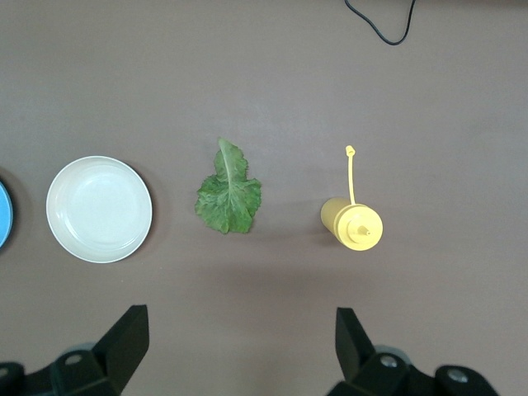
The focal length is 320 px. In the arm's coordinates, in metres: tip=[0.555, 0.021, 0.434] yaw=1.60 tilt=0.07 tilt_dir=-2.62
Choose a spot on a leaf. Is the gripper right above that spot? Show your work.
Leaf: at (228, 202)
Going straight down, the gripper lands at: (266, 219)
Error right in the picture ≈ -0.069 m
Error up in the picture ≈ 0.034 m
Picture right, in the arm's axes = (cos(yaw), sin(yaw)) = (cos(1.60), sin(1.60)) = (-0.029, 1.000)
Picture up, in the arm's axes = (-sin(yaw), cos(yaw)) = (-1.000, -0.029)
Move = error right × picture right + error up × picture up = -0.069 × (-0.029, 1.000) + 0.034 × (-1.000, -0.029) = (-0.032, -0.070) m
Goal = tip + move = (0.555, 0.021) + (-0.032, -0.070) = (0.523, -0.049) m
Distance to move = √((-0.032)² + (-0.070)²) = 0.077 m
Lined up (within 0.02 m)? 0.077 ≥ 0.02, so no
